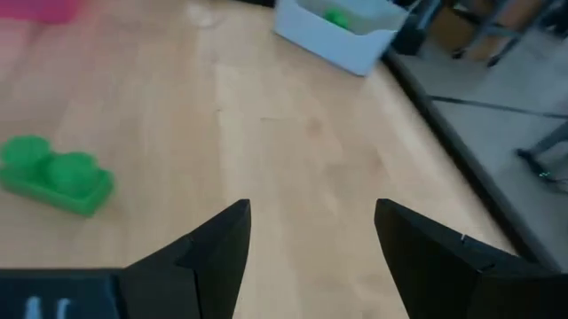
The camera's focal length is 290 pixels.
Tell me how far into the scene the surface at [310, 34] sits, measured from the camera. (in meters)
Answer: 0.44
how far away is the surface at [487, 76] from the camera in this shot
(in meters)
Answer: 3.07
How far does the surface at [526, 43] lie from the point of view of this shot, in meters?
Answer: 4.41
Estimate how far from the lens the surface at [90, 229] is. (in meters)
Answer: 0.20
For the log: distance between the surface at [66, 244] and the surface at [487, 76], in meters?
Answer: 3.83
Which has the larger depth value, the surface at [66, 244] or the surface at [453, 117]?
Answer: surface at [453, 117]
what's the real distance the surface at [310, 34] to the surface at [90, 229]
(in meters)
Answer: 0.38
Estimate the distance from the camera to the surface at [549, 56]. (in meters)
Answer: 4.34
